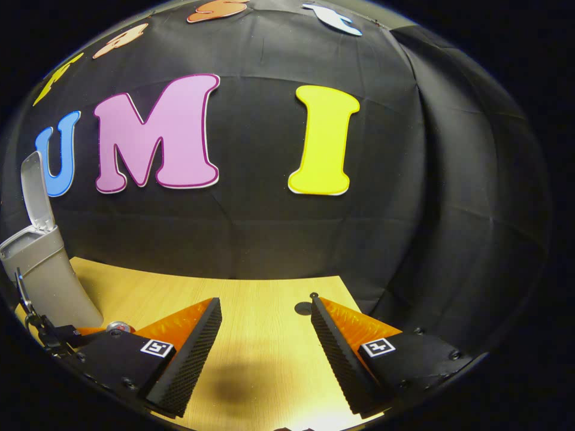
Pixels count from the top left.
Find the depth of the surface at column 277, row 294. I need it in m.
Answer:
About 0.488 m.
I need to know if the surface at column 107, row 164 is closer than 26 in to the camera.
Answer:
Yes.
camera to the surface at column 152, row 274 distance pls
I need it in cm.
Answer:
About 48.1 cm.
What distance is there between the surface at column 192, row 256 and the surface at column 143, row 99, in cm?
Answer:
About 49.6 cm.
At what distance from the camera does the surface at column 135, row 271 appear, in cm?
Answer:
About 47.1 cm.
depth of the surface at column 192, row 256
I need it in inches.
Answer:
About 18.6 in.
